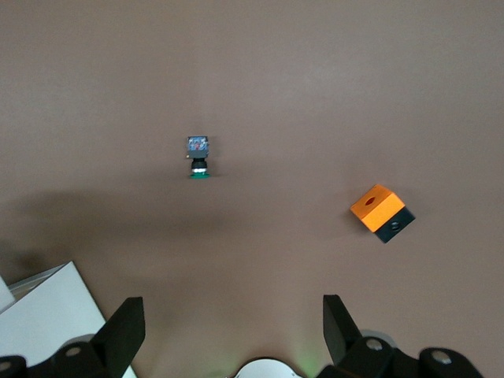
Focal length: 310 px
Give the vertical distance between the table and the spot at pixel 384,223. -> 0.077 m
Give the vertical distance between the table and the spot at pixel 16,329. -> 0.186 m
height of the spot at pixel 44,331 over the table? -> 0.149 m
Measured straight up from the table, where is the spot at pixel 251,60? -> 0.000 m
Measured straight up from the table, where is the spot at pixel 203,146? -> 0.026 m
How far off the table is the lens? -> 0.582 m
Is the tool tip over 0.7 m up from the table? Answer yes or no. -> no
